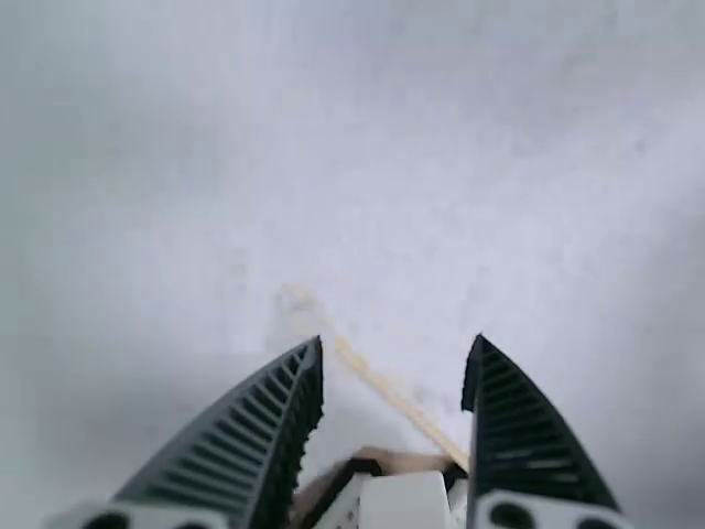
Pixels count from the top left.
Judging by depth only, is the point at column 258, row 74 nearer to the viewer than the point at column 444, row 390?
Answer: yes
